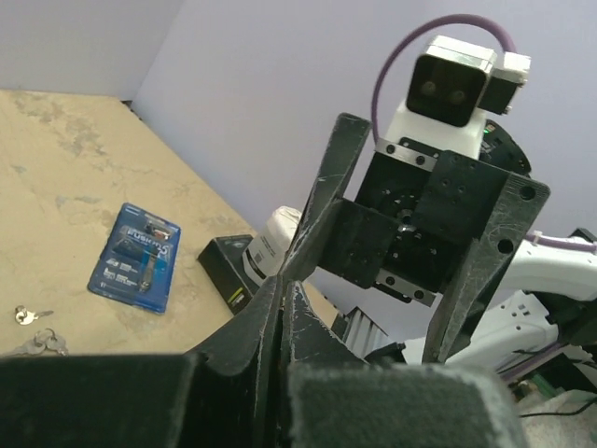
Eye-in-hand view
The segment joining the surface at 316,217 and the surface at 246,49 has a length of 69.1 cm.
The segment joining the surface at 461,156 and the surface at 278,180 has a length of 62.8 cm.
The segment joining the surface at 534,159 and the surface at 42,131 has a length of 85.2 cm.
The range from the camera to the surface at 351,248 is 23.7 cm.
The picture puts the surface at 246,49 at a depth of 76.5 cm.
Out of the surface at 42,131 and the surface at 461,156, closest to the camera is the surface at 461,156.
